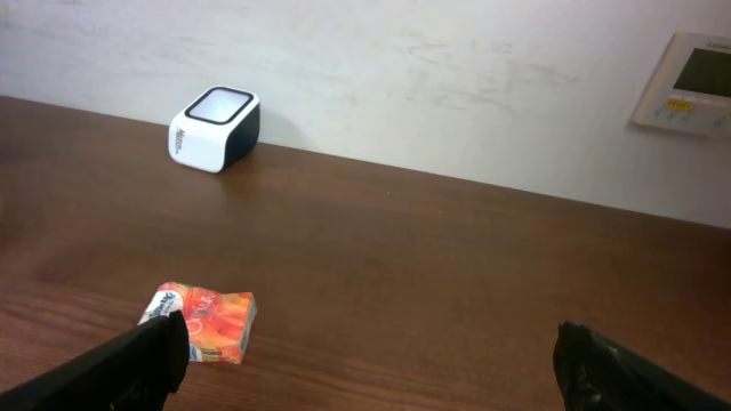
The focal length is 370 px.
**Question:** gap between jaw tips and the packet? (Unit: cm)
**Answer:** 21.5 centimetres

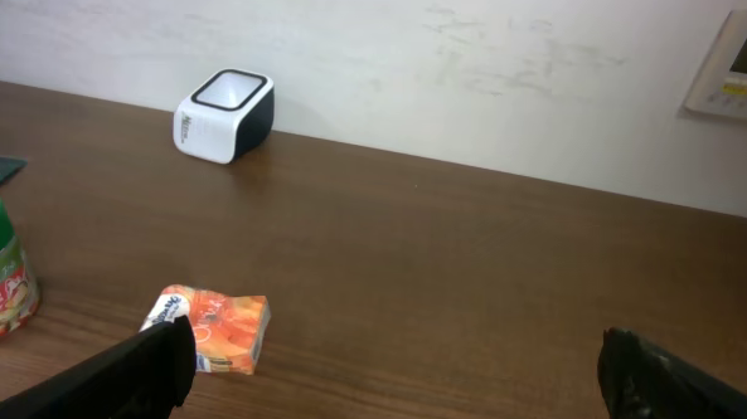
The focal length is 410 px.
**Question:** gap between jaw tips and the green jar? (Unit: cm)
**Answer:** 30.1 centimetres

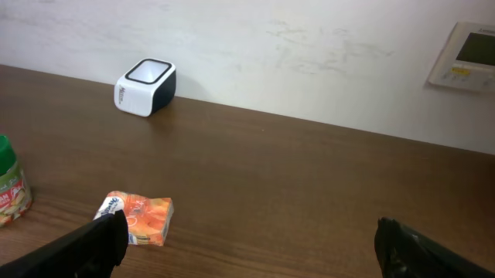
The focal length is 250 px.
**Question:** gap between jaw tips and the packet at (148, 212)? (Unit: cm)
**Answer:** 21.4 centimetres

